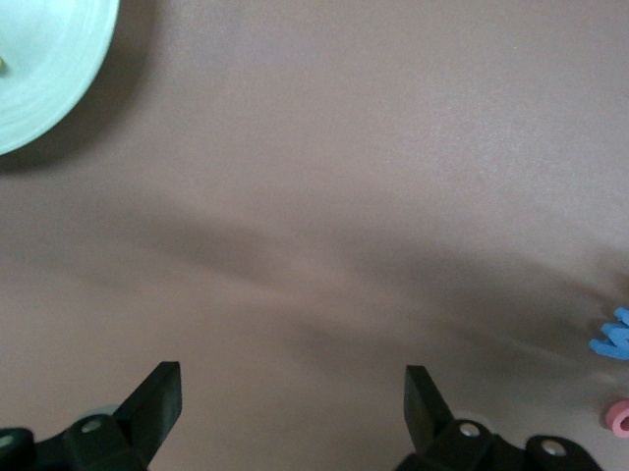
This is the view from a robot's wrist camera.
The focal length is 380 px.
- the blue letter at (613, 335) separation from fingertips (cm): 25.4
